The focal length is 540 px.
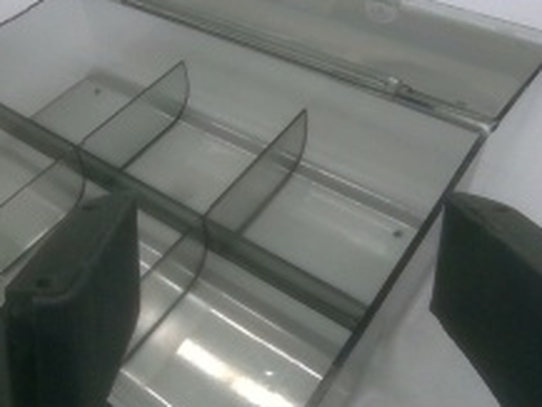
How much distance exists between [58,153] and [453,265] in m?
0.157

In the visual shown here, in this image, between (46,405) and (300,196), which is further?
(300,196)

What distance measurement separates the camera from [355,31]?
0.891 ft

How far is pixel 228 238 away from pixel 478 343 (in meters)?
0.089

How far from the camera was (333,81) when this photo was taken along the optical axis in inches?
7.11

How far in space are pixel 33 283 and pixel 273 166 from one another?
0.434 ft

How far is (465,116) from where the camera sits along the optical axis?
0.533 ft

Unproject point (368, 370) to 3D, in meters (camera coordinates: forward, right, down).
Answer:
(0.161, 0.028, 0.049)

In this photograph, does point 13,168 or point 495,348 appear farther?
point 13,168

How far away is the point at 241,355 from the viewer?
0.164 metres

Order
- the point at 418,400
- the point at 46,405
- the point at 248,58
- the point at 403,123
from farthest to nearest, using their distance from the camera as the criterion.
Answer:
the point at 248,58 > the point at 403,123 > the point at 418,400 > the point at 46,405

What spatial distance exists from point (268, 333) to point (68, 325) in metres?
0.111

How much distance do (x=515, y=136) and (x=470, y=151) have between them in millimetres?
83

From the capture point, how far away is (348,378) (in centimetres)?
15.3

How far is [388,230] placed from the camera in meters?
0.191

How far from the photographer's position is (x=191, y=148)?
8.73 inches

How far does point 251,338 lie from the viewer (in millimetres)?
167

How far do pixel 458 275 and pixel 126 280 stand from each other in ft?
0.173

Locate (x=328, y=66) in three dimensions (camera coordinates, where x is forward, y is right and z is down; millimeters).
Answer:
(180, 19, -46)

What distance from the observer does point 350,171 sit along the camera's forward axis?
0.679ft

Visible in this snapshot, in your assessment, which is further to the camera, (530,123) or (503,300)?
(530,123)

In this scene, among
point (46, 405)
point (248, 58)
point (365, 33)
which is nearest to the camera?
point (46, 405)

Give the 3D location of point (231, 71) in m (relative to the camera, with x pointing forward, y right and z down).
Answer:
(0.208, -0.016, -0.051)
